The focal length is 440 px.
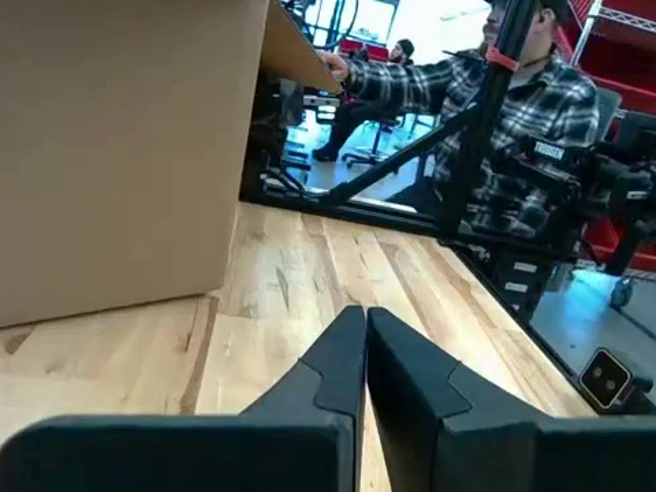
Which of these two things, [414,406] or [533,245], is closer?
[414,406]

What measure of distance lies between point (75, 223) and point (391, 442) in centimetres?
31.2

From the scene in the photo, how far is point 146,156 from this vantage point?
1.080 feet

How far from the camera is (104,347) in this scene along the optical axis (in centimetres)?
33.0

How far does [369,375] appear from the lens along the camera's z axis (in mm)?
91

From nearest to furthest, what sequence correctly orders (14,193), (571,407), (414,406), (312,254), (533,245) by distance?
(414,406) < (14,193) < (571,407) < (312,254) < (533,245)

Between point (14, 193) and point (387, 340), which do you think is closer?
point (387, 340)

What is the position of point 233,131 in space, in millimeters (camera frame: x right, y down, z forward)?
(-76, -92, 356)

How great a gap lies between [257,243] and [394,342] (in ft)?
1.623

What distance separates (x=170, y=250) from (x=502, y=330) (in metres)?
0.372

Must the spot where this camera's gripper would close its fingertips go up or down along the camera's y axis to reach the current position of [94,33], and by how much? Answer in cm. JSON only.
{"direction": "up", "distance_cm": 15.1}

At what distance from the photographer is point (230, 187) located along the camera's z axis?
14.80 inches

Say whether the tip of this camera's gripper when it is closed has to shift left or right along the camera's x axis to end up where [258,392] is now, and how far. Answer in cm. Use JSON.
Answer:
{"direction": "left", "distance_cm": 6.1}

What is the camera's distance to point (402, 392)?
0.240ft

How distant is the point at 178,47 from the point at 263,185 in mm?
453

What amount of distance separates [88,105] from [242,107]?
11.0 centimetres

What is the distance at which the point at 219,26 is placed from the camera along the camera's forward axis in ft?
1.031

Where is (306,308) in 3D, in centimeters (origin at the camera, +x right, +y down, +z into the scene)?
(-2.2, 6.4, 45.2)

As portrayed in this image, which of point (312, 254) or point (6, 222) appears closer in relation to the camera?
point (6, 222)

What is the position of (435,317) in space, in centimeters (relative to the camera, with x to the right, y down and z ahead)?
(12.1, 8.1, 49.8)

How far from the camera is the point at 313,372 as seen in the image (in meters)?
0.070

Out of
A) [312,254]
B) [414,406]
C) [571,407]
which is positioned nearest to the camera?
[414,406]

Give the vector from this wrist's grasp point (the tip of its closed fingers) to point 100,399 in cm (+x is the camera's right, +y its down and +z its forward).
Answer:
(-15.8, 8.0, 17.5)

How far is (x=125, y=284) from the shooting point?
14.25 inches

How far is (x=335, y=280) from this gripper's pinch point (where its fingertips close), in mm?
415

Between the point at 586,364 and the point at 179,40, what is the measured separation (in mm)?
459

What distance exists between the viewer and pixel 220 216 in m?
0.386
